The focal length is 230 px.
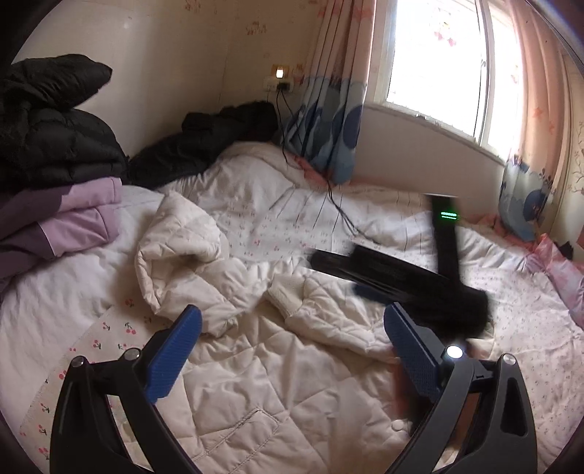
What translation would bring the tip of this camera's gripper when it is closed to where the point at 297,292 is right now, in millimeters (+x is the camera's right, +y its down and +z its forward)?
(8, 36, 209)

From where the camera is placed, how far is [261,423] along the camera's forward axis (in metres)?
0.17

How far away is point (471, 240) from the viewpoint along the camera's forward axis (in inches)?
25.57

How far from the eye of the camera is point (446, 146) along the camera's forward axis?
807 millimetres

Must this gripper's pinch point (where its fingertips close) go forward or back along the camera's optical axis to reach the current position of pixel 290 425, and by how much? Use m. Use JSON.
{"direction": "forward", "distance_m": 0.036}

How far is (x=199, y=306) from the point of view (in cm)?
27.7

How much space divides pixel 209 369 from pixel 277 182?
1.963 ft

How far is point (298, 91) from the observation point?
86.1 centimetres

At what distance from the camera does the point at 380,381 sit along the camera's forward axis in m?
0.21

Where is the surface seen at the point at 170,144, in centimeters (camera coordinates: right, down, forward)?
(-35.3, -29.2, 53.7)

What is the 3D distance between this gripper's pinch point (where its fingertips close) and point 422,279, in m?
0.10

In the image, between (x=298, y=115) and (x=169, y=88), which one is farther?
(x=298, y=115)

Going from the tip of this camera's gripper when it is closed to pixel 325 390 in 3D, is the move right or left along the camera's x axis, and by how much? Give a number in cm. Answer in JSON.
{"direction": "right", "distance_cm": 3.5}

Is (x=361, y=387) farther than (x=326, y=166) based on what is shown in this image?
No

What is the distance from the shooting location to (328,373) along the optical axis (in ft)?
0.72

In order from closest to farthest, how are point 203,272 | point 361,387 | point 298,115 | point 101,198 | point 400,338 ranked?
point 400,338 → point 361,387 → point 101,198 → point 203,272 → point 298,115

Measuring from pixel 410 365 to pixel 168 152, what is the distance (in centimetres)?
68.1

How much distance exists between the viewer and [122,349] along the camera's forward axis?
0.633ft

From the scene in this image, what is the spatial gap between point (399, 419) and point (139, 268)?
36.0 centimetres

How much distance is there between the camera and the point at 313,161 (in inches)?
35.06

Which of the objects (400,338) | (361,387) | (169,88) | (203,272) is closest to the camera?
(400,338)

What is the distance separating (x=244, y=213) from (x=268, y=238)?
11.5cm

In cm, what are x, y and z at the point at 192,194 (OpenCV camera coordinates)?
(-28.0, -14.2, 57.7)

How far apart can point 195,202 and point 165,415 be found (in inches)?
20.62

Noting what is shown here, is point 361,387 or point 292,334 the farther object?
point 292,334

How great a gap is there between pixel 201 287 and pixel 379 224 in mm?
553

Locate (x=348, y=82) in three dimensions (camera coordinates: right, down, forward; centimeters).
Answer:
(22.1, -64.2, 69.7)
